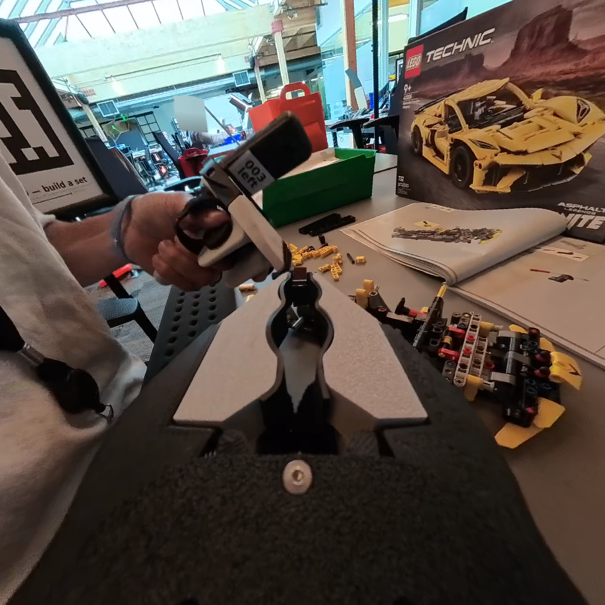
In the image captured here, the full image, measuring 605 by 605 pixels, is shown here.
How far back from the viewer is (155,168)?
4881 mm

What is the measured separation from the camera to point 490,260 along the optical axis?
0.31m

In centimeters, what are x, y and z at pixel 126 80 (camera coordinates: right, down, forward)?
(-325.3, -410.9, 469.1)

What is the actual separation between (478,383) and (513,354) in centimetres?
4.1

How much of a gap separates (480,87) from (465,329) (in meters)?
0.39

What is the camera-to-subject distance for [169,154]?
9.063 ft

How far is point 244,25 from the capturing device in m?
4.80

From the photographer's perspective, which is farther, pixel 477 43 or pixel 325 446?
pixel 477 43

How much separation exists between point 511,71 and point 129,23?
22.135ft

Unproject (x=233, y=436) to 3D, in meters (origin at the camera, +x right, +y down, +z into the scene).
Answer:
(-0.016, 0.032, 0.060)

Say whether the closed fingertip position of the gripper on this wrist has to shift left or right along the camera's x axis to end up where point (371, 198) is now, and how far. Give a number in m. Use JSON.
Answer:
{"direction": "right", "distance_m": 0.172}

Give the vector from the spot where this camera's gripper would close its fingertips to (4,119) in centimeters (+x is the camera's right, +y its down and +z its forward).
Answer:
(-51.5, -30.1, 28.7)

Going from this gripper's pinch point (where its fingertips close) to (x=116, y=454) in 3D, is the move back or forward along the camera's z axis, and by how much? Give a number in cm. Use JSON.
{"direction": "back", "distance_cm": 9.6}

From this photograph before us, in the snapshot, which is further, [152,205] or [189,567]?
[152,205]

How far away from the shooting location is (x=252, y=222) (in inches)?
6.52

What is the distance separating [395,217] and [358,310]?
47.1 cm

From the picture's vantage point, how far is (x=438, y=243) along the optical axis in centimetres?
37.5

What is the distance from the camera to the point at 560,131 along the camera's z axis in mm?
316

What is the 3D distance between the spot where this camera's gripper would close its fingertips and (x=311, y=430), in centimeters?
12.9

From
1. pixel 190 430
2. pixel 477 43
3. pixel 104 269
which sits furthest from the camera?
pixel 477 43

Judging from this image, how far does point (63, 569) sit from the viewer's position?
42 millimetres

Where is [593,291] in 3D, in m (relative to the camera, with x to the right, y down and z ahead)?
(0.295, -0.011, 0.257)

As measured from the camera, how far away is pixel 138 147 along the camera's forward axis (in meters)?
4.94

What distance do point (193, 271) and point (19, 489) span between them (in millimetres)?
163

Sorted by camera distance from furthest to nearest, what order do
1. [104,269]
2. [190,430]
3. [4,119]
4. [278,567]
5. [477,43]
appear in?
[4,119], [477,43], [104,269], [190,430], [278,567]

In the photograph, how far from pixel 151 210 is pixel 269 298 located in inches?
7.00

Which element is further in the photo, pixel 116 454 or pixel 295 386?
pixel 295 386
